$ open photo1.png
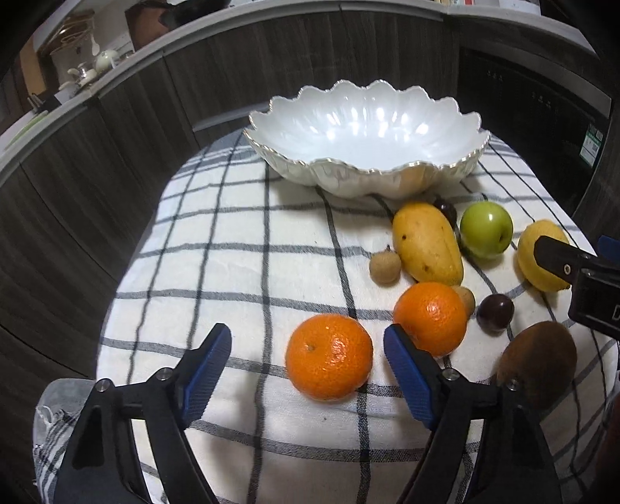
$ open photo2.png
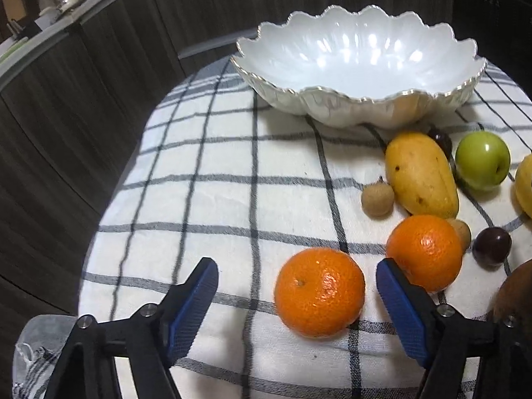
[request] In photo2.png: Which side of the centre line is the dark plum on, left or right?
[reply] Right
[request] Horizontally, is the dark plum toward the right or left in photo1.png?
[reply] Right
